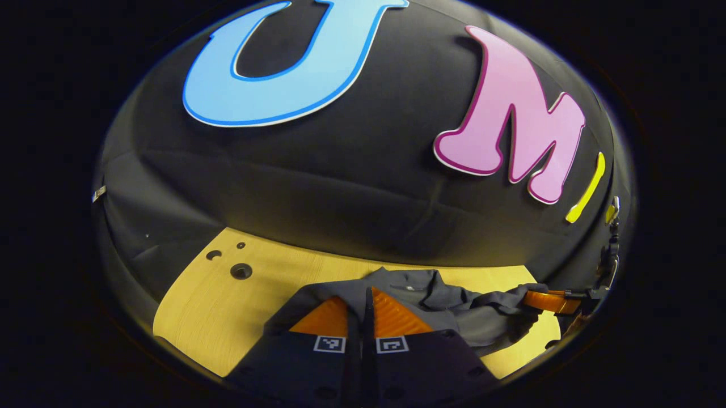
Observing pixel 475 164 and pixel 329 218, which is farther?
pixel 329 218

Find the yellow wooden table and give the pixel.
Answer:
[215, 317]

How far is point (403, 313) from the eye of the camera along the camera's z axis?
9.2 cm

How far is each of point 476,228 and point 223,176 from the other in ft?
1.631

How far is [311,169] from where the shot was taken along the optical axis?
242 mm

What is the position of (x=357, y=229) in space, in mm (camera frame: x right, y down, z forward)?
(-10, 43, 334)

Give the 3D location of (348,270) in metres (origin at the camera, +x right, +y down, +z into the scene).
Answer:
(-0.035, 0.169, 0.414)

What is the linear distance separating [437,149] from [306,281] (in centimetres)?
37.8

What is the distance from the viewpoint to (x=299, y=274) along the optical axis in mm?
371

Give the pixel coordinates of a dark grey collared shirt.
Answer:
(454, 309)

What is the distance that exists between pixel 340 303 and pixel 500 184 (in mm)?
294

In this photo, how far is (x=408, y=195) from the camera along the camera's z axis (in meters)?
0.266

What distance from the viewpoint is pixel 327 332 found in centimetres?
7.1

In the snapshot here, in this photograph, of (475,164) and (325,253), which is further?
(325,253)

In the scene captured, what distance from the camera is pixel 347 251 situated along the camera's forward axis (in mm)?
405

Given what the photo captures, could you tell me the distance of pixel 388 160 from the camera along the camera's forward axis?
227mm

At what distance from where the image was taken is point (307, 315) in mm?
87

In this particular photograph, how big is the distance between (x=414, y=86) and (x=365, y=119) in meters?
0.076

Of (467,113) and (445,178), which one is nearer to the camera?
(467,113)
